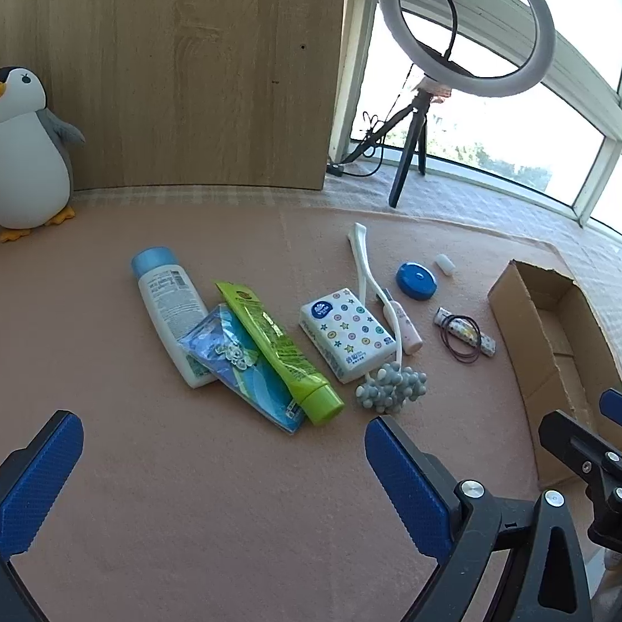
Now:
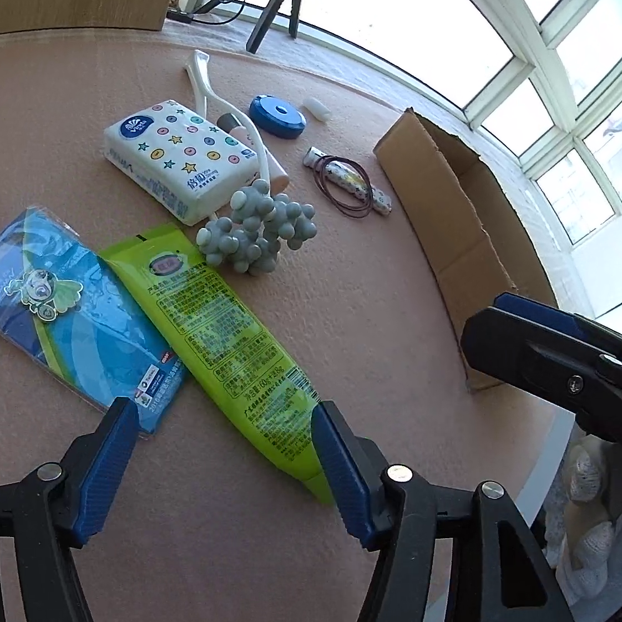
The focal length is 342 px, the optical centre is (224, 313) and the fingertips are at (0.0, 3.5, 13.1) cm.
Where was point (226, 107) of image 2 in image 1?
[378, 290]
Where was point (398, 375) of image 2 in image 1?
[482, 474]
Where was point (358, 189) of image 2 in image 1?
[471, 339]
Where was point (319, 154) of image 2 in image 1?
[445, 314]
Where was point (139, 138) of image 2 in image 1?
[322, 320]
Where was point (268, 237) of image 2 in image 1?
[397, 394]
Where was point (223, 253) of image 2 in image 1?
[372, 400]
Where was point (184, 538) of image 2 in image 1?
[335, 559]
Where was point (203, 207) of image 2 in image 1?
[354, 374]
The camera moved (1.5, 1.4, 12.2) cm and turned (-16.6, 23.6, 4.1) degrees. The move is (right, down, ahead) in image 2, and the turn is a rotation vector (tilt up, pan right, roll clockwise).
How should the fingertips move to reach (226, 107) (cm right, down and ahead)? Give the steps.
In image 1: (378, 290)
Lens distortion: too large to triangulate
Depth ≈ 21.7 cm
Right of the camera ≈ 0.1 cm
Down from the camera ≈ -15.0 cm
Offset = (right, down, depth) - fingertips = (0.1, -15.0, 21.7) - (0.0, 3.5, 13.1) = (0.1, -18.5, 8.6) cm
Between the fingers? no
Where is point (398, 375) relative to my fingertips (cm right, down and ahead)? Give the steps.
In image 1: (482, 474)
Lens distortion: too large to triangulate
Depth ≈ 18.9 cm
Right of the camera ≈ 10.7 cm
Down from the camera ≈ 3.8 cm
Offset = (right, down, depth) - fingertips = (10.7, 3.8, 18.9) - (0.0, 3.5, 13.1) = (10.7, 0.3, 5.8) cm
Between the fingers? no
